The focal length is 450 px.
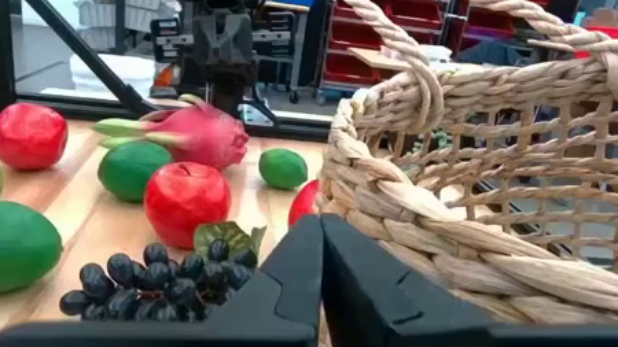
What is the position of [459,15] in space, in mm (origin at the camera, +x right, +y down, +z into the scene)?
(1391, -1476, 4187)

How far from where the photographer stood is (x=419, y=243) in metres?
0.111

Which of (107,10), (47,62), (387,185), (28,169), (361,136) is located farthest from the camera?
(47,62)

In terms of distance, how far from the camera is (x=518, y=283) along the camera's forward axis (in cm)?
9.7

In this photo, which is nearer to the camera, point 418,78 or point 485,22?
point 418,78

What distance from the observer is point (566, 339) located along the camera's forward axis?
3.6 centimetres

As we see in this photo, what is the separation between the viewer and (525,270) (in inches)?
3.67

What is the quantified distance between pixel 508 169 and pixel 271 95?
4189mm

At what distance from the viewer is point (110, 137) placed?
0.530 metres

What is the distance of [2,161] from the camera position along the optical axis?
47.3 centimetres

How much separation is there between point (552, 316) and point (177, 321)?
9.75 inches

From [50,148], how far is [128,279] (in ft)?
0.915

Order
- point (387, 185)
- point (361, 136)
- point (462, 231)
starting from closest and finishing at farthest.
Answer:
point (462, 231), point (387, 185), point (361, 136)

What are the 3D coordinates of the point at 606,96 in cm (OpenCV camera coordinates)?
(16.8, -4.4, 26.3)

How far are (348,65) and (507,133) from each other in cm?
419.1

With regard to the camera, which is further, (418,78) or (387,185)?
(418,78)

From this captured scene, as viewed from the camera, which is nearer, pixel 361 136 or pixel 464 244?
pixel 464 244

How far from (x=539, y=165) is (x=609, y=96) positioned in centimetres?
5.6

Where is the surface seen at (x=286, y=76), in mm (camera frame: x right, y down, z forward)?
(-241, -997, 4494)

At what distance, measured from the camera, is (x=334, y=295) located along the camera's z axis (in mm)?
88

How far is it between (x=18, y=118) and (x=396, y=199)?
1.637ft

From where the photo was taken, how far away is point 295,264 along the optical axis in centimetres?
7.7

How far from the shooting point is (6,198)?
43.6 cm
